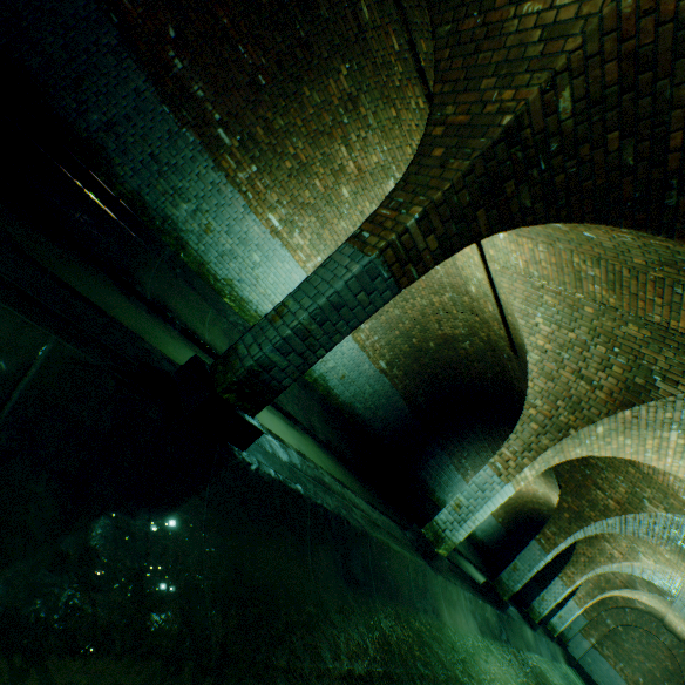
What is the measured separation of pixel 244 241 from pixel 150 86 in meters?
2.65

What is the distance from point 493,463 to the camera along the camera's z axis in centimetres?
635

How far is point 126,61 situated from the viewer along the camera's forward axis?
5560 millimetres

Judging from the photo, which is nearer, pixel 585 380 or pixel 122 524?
pixel 122 524

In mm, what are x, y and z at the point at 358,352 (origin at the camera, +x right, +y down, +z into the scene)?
(441, 269, 10003)

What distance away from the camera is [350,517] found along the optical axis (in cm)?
424

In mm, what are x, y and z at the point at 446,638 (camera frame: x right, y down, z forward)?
(1413, 4010, 4959)

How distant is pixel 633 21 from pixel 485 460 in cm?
1574

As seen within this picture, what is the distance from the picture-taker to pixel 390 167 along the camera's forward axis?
6788 millimetres

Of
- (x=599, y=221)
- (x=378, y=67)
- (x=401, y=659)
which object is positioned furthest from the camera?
(x=378, y=67)

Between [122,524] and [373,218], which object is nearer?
[122,524]

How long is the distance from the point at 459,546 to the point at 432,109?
59.3 feet

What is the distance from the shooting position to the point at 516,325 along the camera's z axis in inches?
289

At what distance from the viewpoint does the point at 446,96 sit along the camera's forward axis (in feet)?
10.7

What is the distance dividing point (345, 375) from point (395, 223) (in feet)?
24.4

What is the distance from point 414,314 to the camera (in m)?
9.75

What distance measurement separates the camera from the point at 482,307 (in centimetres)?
814

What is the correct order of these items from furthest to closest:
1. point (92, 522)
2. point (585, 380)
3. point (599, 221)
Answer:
point (585, 380)
point (599, 221)
point (92, 522)

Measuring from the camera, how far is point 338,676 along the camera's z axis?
266 cm

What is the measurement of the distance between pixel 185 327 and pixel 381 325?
5126 millimetres

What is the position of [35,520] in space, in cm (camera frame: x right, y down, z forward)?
(-128, 74, 160)

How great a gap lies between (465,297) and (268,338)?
21.9ft

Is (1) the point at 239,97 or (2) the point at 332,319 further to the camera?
(1) the point at 239,97
